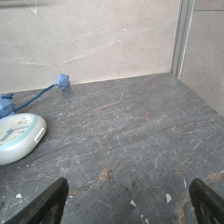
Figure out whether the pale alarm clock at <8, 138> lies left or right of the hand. left
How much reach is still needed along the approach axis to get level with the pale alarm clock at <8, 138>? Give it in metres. 0.113 metres
